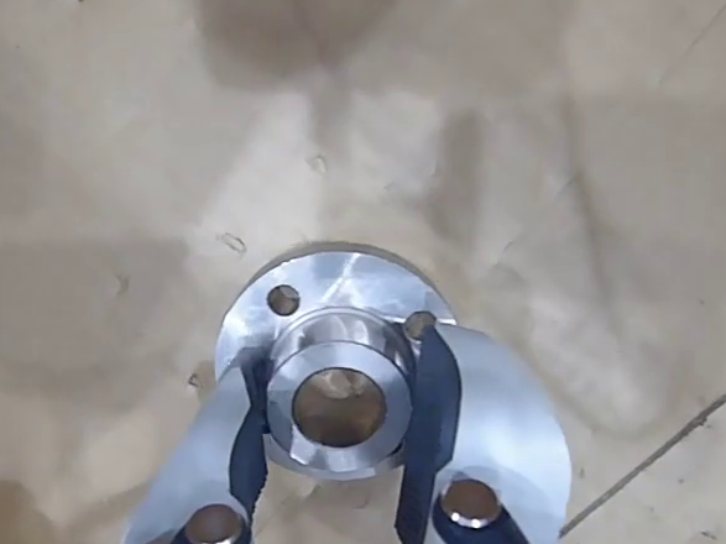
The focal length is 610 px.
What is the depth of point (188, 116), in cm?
12.7
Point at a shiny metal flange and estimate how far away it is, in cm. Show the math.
Location: (333, 386)
Edges: (282, 463), (366, 251)
Size in pixels = √((366 - 282)² + (463 - 251)²) = 228 px
Physical size ≈ 5.2 cm
Distance from the camera = focal length × physical size / size in pixels = 610 × 5.2 / 228 = 13.9 cm
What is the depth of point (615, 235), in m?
0.132
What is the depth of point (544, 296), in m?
0.138
